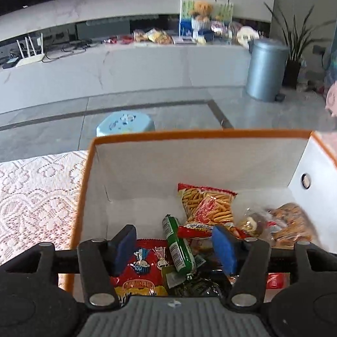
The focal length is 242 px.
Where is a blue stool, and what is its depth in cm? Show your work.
Pixel: (126, 123)
Endpoints: (98, 125), (151, 119)
Apparent size = sqrt((151 - 98)^2 + (125 - 119)^2) = 53 px
True size: about 22.7 cm
Depth = focal length * true size / apparent size = 242 * 22.7 / 53 = 103.6 cm
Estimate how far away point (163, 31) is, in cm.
151.3
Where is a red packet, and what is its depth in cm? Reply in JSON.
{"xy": [144, 267], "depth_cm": 24.3}
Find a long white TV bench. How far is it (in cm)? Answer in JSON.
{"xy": [108, 66], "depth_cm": 136.9}
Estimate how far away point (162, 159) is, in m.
0.299
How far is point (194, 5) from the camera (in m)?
1.374
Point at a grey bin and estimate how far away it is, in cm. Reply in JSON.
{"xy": [267, 69], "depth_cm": 135.3}
